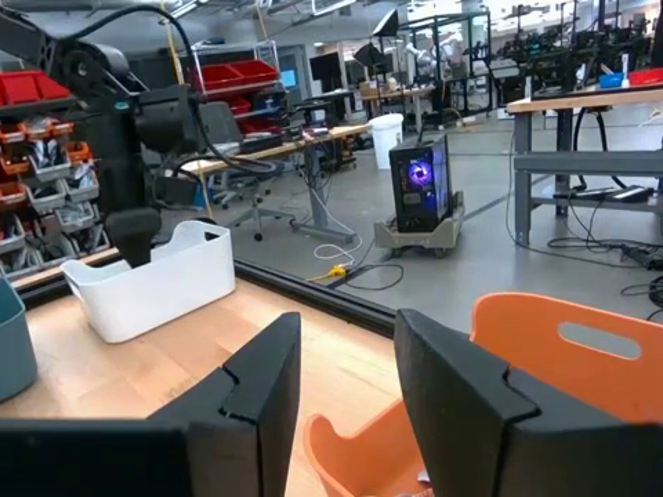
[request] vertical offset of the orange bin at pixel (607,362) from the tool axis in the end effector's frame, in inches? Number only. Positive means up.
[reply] -4.2
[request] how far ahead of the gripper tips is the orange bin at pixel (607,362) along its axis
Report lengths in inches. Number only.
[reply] 5.5
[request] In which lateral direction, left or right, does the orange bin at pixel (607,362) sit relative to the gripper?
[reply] right
